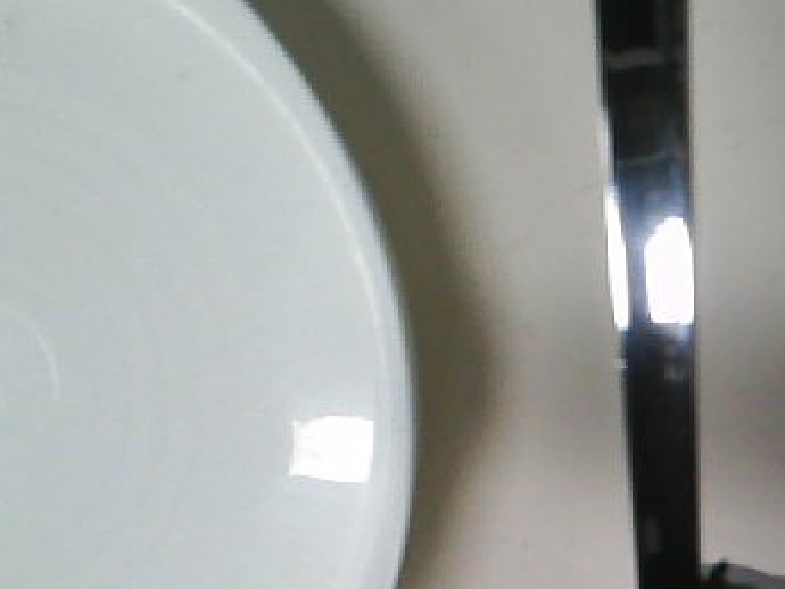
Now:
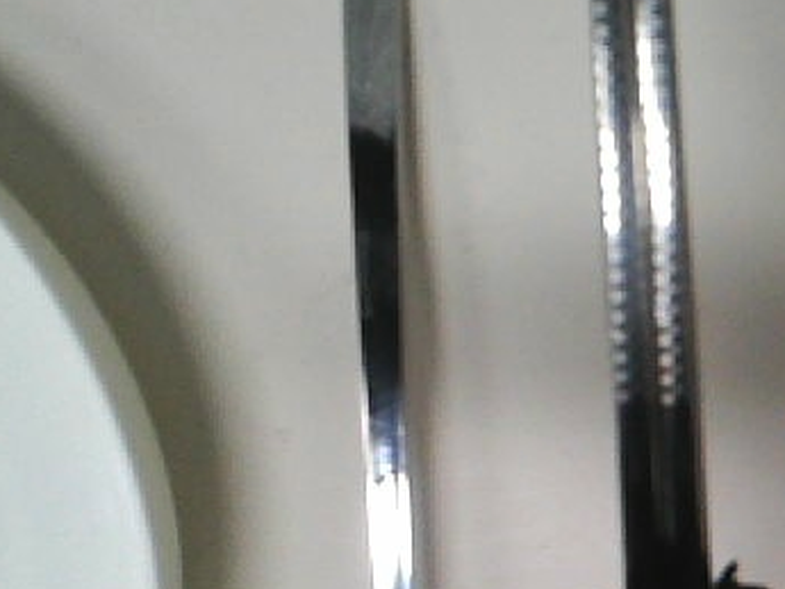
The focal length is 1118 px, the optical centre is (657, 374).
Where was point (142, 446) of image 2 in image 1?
[405, 323]
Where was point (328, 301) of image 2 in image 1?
[591, 197]
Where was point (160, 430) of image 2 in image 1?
[407, 321]
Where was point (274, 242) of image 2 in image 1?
[543, 135]
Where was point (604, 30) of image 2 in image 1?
moved
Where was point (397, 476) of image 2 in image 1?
hidden
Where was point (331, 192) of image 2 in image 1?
hidden
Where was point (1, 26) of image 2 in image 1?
out of view
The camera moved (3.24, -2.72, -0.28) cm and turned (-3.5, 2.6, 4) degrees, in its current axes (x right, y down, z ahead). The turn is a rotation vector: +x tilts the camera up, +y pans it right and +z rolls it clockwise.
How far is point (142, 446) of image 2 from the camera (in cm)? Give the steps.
Same point in image 1: (405, 323)
Lens distortion: small
Corrected for the turn = (405, 323) rotated by (3.5, -2.6, -4) degrees = (345, 273)
Disparity in x = 345 - 142 = 203 px
Pixels from centre = 345 - 657 = -312 px
Depth = (focal length * move right - pixels from centre * move ahead) / disparity = (1118 * 3.24 - (-312) * (-0.28)) / 203 = (3622.32 - 87.36) / 203 = 3534.96 / 203 = 17.4 cm
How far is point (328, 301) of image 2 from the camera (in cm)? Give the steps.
Same point in image 1: (591, 197)
Lens distortion: small
Corrected for the turn = (591, 197) rotated by (3.5, -2.6, -4) degrees = (524, 132)
Disparity in x = 524 - 328 = 196 px
Pixels from centre = 524 - 657 = -133 px
Depth = (focal length * move right - pixels from centre * move ahead) / disparity = (1118 * 3.24 - (-133) * (-0.28)) / 196 = (3622.32 - 37.24) / 196 = 3585.08 / 196 = 18.3 cm
